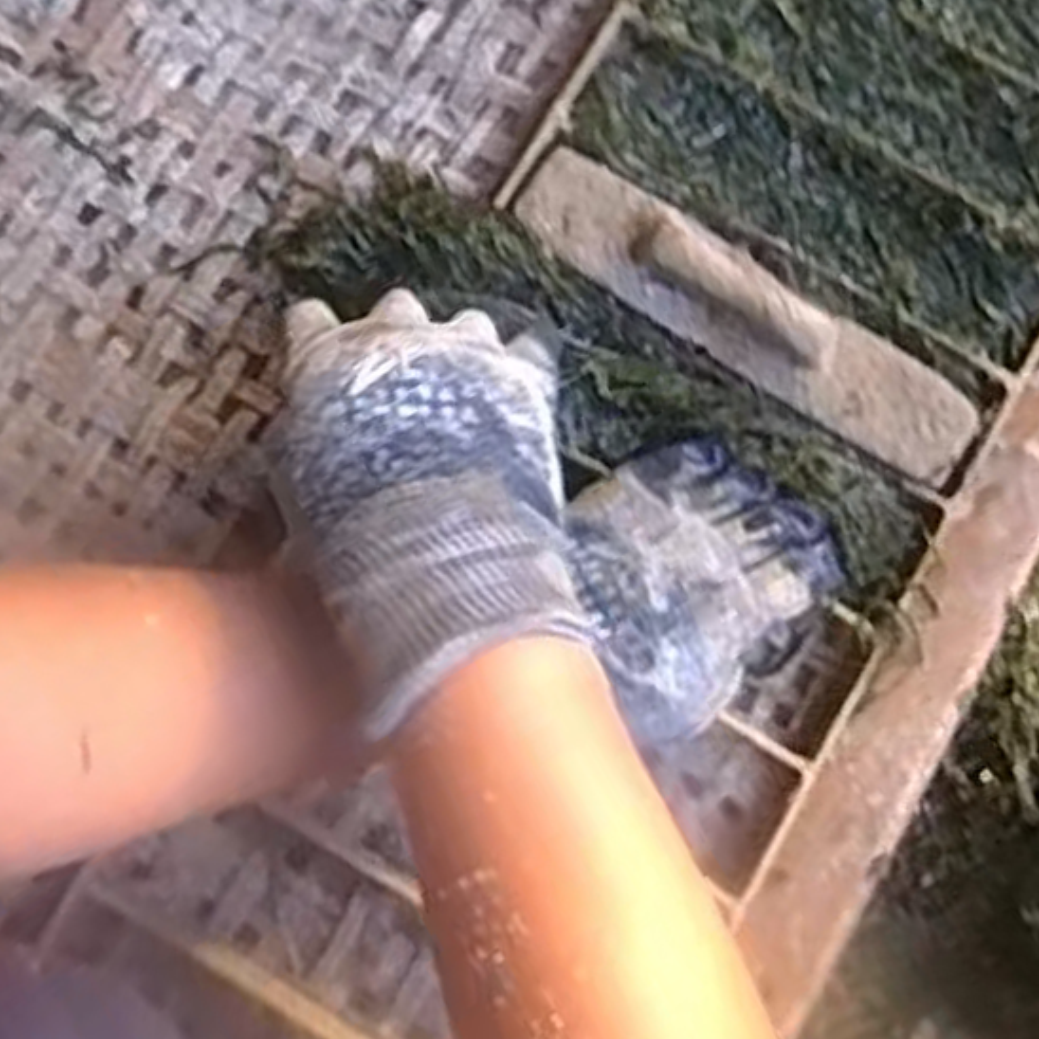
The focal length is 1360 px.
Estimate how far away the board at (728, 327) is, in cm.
54.8
